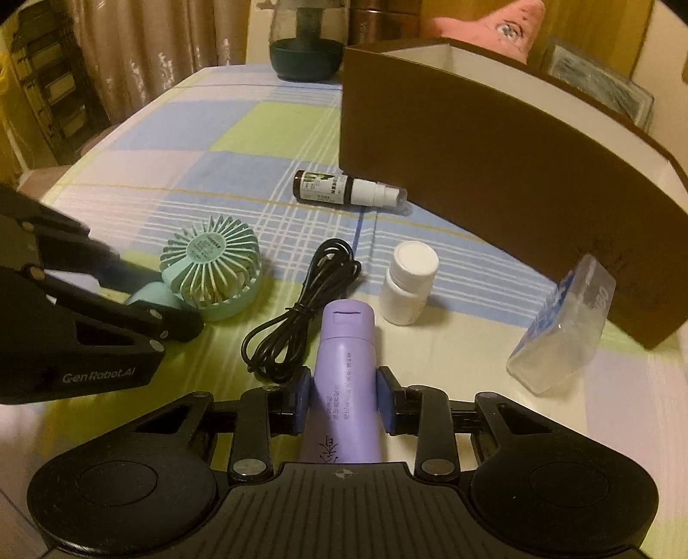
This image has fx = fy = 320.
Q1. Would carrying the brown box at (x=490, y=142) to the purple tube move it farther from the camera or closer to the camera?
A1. Closer.

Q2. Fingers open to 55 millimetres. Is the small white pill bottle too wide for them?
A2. No.

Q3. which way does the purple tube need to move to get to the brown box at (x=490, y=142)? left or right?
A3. Right.

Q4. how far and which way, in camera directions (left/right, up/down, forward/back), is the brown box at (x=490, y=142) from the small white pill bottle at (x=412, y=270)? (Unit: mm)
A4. 63 millimetres to the right, 89 millimetres up, 21 millimetres forward.

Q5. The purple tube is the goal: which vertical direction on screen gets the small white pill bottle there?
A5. Down.

